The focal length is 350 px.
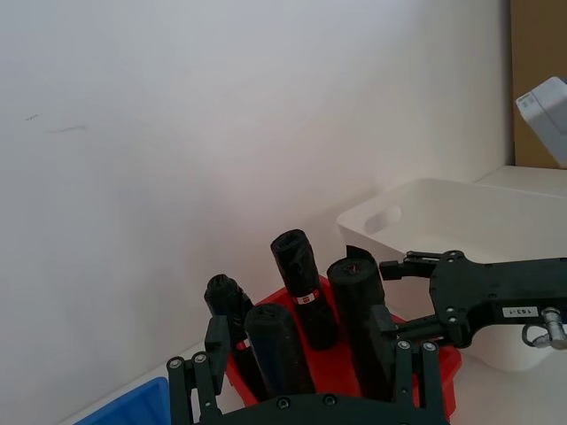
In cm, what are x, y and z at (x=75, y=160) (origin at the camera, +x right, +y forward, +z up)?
(-25.5, 42.3, 5.8)

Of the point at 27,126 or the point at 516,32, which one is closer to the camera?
the point at 27,126

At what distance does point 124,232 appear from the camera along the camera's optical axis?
18.23 inches

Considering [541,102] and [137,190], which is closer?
[541,102]

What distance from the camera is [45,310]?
43.4 centimetres

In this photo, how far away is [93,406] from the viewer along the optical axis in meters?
0.48

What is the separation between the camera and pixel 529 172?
0.77 meters

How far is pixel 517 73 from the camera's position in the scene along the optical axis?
75.8cm

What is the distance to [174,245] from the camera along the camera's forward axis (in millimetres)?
499

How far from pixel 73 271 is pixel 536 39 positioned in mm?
931

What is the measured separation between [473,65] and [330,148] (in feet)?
1.32

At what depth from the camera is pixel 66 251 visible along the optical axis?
43.4cm

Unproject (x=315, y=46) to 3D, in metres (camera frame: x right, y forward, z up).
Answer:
(0.048, 0.548, 0.255)

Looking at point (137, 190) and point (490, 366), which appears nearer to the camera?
point (490, 366)

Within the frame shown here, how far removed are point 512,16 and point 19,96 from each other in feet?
2.95

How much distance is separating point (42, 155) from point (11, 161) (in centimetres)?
3.0

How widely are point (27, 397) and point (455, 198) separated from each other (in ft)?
2.16

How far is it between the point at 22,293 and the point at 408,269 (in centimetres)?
44.6

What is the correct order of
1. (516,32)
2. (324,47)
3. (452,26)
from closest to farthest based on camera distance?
(324,47) < (452,26) < (516,32)

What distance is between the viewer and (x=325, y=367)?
430 millimetres

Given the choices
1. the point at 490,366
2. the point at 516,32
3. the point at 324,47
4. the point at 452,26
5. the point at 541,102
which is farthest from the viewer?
the point at 516,32

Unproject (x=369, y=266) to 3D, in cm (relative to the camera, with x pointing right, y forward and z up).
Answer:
(7.6, 31.5, -5.3)

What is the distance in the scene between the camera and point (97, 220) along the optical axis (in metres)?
0.45
